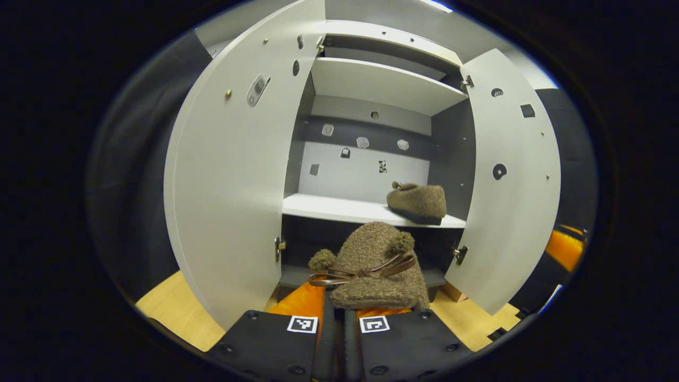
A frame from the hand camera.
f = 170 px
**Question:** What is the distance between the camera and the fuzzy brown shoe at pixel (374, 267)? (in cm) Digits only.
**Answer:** 10.2

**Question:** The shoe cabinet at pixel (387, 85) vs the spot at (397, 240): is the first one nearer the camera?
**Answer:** no

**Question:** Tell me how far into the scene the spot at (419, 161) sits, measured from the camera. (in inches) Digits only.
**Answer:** 23.6

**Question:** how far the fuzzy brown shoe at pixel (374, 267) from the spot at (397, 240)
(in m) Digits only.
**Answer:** 0.030

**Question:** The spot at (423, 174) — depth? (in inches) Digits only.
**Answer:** 24.0

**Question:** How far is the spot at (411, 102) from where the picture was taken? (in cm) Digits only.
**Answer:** 52.1

